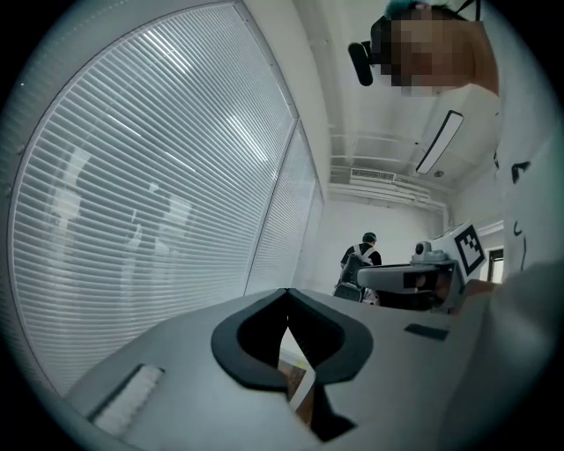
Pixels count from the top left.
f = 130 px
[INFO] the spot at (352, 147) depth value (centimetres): 228.0
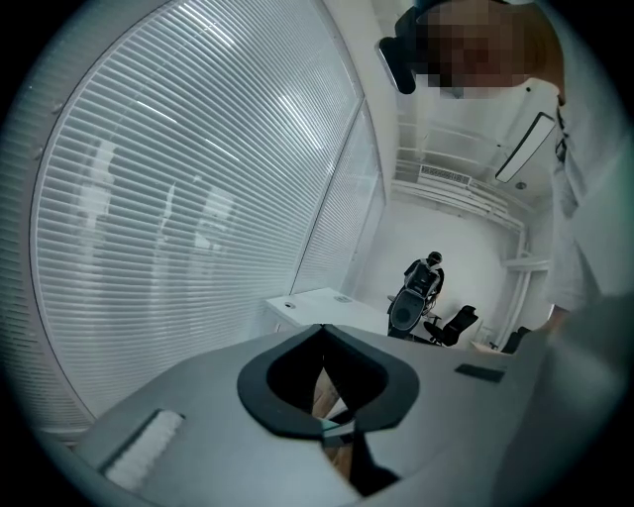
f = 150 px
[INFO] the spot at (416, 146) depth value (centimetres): 201.7
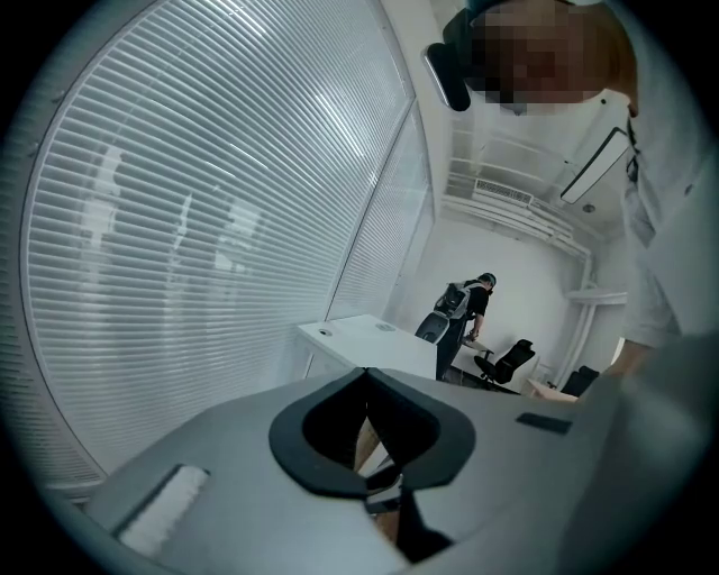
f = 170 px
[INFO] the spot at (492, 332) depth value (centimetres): 251.6
